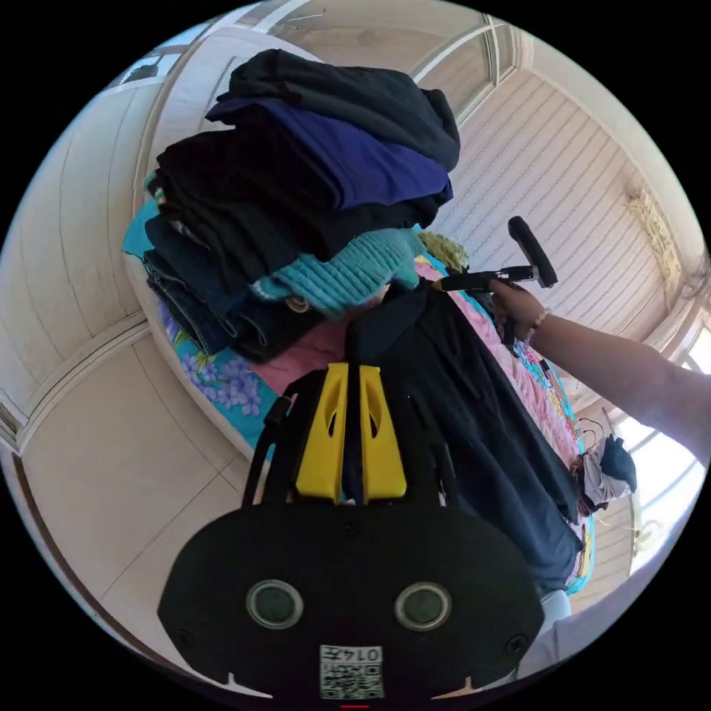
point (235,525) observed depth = 42 mm
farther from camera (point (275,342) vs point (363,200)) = point (275,342)
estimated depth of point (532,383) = 735 mm
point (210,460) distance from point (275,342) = 663 mm
